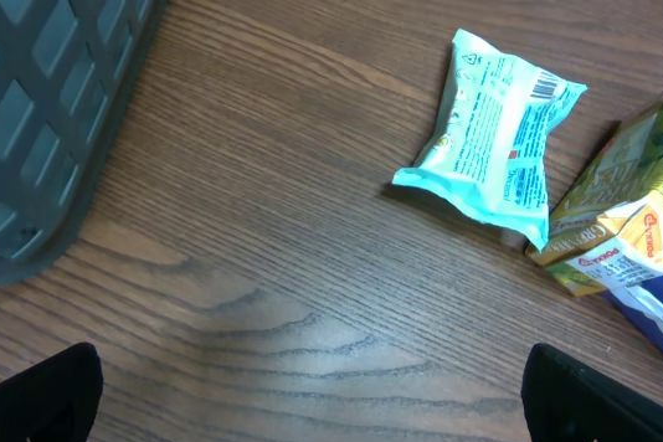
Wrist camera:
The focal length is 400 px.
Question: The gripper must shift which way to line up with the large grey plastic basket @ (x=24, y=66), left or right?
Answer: Left, that's it.

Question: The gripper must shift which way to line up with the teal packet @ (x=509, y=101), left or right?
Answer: Right, that's it.

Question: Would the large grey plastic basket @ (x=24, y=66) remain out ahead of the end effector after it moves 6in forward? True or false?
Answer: False.

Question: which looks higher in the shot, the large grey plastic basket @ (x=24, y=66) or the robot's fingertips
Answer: In the shot, the large grey plastic basket @ (x=24, y=66) appears higher than the robot's fingertips.

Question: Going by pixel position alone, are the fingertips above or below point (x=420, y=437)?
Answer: In the image, the fingertips are above point (x=420, y=437).

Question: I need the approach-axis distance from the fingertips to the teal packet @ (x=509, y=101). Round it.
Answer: The teal packet @ (x=509, y=101): 7in.

